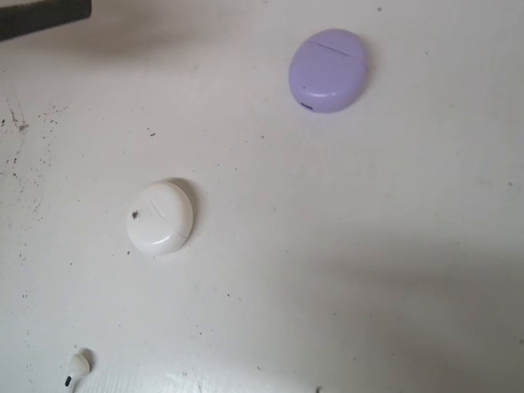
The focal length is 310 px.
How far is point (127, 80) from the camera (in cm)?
27.8
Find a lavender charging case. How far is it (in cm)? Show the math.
Location: (331, 62)
Opposite edges: (329, 29), (329, 112)
Size in the image = 112 − 29 = 83 px
Physical size ≈ 5.4 cm
Distance = focal length × physical size / size in the image = 310 × 5.4 / 83 = 20.2 cm
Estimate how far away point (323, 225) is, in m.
0.199
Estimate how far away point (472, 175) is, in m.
0.178
